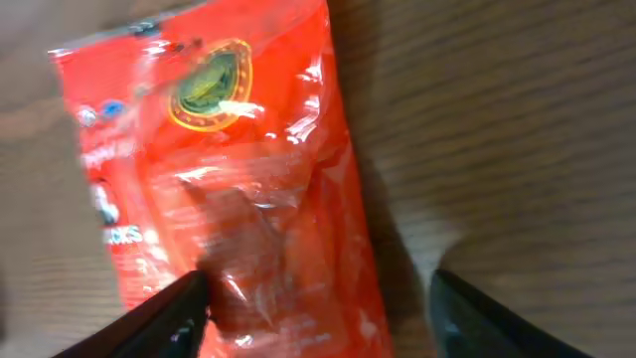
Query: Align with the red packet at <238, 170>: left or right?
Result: left
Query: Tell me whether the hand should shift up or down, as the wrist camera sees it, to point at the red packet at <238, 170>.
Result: up
